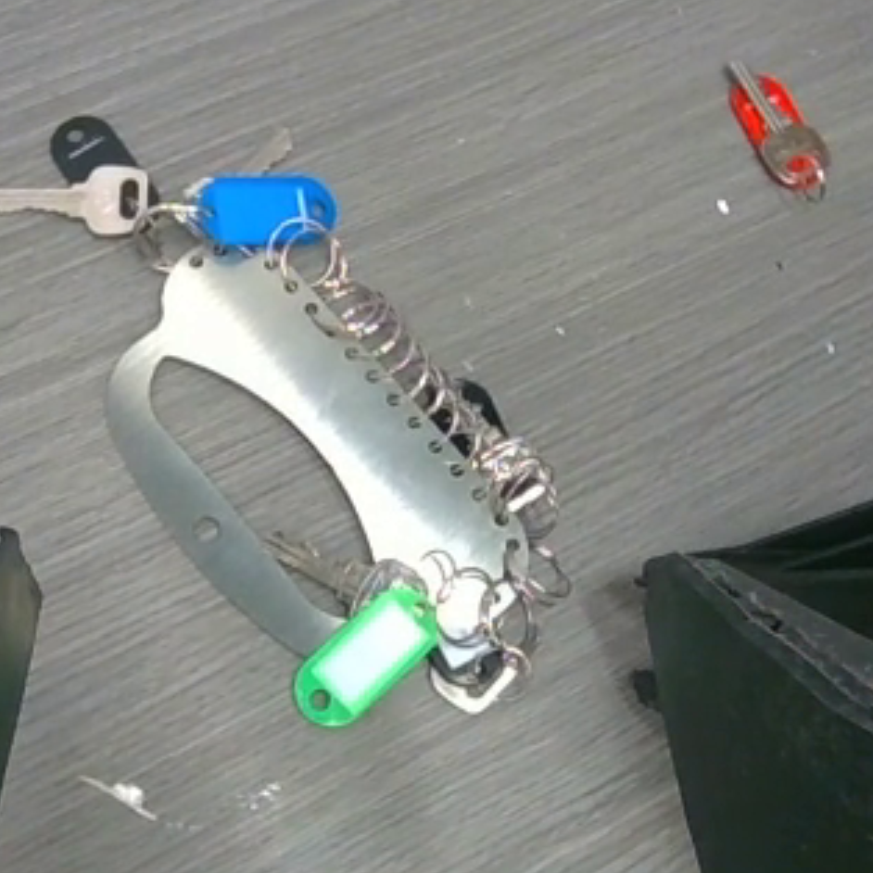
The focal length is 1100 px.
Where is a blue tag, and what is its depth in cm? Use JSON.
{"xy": [262, 207], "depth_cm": 35.1}
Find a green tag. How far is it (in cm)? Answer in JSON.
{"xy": [362, 657], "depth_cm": 31.5}
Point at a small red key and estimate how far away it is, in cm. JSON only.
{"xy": [774, 123], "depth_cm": 39.6}
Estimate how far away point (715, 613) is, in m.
0.12
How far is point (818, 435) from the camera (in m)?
0.36
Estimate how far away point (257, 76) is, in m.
0.38
